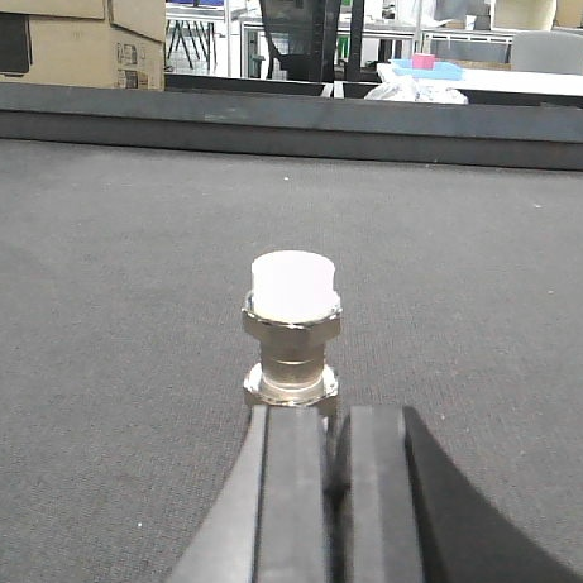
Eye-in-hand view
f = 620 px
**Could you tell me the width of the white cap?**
3.6 cm

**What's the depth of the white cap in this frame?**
27.1 cm

